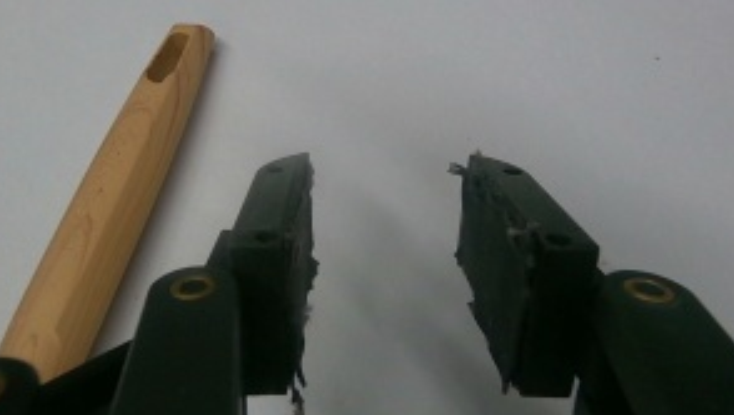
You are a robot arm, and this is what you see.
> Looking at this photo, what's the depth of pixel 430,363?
approximately 13.7 centimetres
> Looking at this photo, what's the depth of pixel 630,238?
approximately 14.8 centimetres
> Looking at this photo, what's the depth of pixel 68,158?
approximately 17.1 centimetres
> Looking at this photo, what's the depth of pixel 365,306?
approximately 14.5 centimetres
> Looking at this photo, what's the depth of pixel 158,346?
approximately 6.1 centimetres
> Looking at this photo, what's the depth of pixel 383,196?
approximately 15.8 centimetres
